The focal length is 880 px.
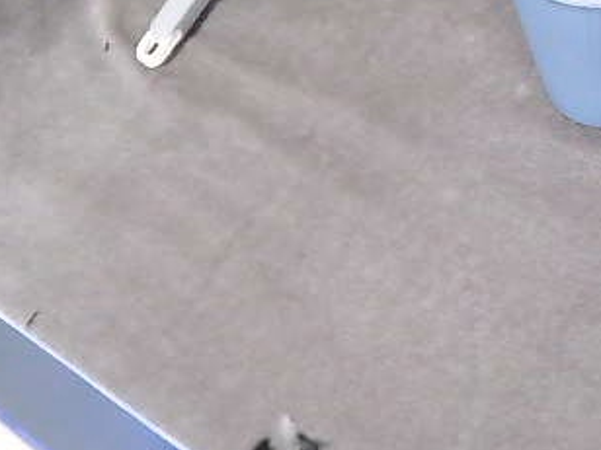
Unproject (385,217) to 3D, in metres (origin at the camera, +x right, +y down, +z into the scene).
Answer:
(0.039, -0.003, 0.407)

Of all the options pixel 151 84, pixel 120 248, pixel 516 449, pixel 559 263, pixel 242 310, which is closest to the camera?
pixel 516 449

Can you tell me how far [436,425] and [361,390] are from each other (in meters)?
0.036

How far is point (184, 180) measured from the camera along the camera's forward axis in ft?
1.471

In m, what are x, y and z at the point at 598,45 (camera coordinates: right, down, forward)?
(0.106, -0.063, 0.321)

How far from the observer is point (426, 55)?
435mm

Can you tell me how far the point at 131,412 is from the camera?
404mm

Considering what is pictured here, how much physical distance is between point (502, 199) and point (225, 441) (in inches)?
6.45

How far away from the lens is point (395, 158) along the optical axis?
41.8 centimetres

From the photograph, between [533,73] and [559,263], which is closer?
[559,263]

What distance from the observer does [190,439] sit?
0.391 metres

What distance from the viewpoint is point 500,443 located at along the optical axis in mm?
352

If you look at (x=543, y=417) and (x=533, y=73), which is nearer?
(x=543, y=417)

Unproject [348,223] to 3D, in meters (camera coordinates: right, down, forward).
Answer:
(0.022, -0.001, 0.412)

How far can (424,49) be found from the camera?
0.437m

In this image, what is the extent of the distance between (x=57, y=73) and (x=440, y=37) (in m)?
0.214

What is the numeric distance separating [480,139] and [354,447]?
0.499 ft

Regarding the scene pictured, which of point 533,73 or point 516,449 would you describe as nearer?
point 516,449

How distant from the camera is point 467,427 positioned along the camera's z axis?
35.9 cm

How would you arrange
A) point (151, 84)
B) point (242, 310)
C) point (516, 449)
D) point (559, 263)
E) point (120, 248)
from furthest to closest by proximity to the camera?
1. point (151, 84)
2. point (120, 248)
3. point (242, 310)
4. point (559, 263)
5. point (516, 449)

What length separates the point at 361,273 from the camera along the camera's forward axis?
399 mm

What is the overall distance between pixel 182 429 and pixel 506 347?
149mm
